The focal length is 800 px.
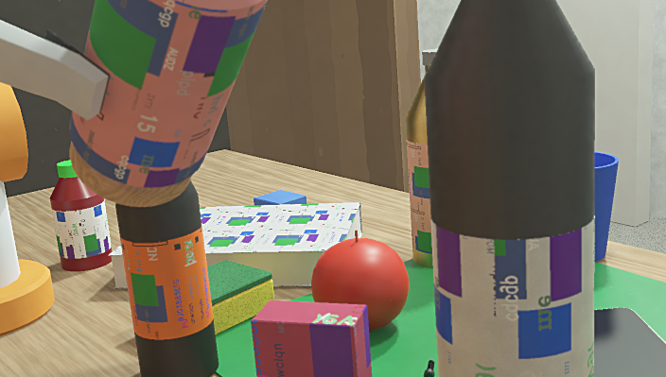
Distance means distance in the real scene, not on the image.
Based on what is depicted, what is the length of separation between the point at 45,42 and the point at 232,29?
7.8 centimetres

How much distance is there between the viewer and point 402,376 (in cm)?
59.1

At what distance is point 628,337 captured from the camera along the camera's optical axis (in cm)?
60.4

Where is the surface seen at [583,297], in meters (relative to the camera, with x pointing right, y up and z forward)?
(0.131, -0.057, 0.420)

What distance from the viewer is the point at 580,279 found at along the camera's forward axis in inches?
16.36

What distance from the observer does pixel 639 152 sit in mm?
2630

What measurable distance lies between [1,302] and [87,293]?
10.4 centimetres

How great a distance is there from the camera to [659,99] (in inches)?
105.38

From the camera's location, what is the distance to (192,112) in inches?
13.43

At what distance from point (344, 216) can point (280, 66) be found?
1.429 m

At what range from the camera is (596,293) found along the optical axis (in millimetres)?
706

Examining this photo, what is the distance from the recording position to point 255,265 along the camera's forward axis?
77.9 centimetres

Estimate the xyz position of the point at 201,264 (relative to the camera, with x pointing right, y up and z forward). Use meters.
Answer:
(-0.097, -0.056, 0.598)

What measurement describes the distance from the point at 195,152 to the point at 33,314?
0.451 metres

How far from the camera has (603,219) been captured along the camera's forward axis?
30.13 inches

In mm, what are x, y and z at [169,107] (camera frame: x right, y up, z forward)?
(-68, 34, 333)
